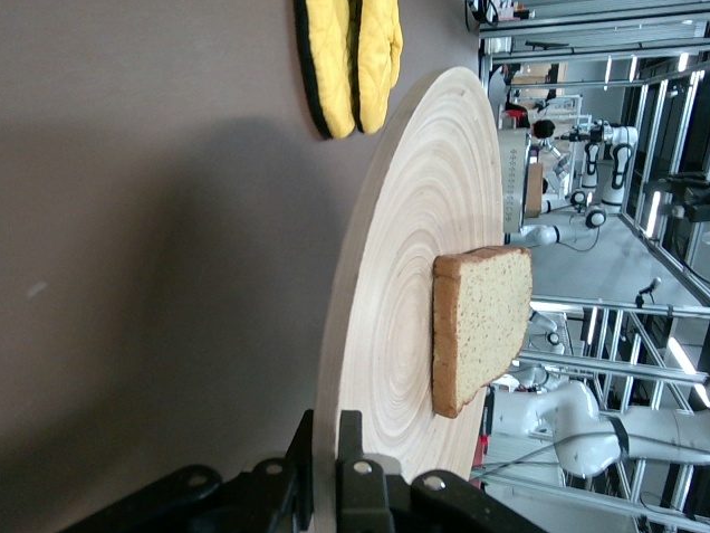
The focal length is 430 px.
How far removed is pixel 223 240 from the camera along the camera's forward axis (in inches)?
9.70

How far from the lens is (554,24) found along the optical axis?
141.4cm

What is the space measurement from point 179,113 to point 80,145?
57 mm

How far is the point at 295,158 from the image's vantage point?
12.50 inches

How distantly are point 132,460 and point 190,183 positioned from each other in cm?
13.3

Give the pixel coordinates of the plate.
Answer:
(411,255)

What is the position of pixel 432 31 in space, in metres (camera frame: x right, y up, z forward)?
(0.135, 0.407, 0.751)

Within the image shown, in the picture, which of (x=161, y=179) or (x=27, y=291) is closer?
(x=27, y=291)

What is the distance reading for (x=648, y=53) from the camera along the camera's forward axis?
67.87 inches

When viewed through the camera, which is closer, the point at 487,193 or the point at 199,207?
the point at 199,207

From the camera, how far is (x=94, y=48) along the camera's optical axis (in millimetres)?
164

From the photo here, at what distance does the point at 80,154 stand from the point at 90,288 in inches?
2.01

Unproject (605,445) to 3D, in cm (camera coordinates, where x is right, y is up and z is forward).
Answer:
(55.1, -39.2, 93.4)

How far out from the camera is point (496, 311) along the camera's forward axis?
0.32 metres

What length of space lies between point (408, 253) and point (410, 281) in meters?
0.02

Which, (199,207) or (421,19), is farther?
(421,19)

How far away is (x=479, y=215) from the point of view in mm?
314

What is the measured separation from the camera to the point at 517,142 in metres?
0.98
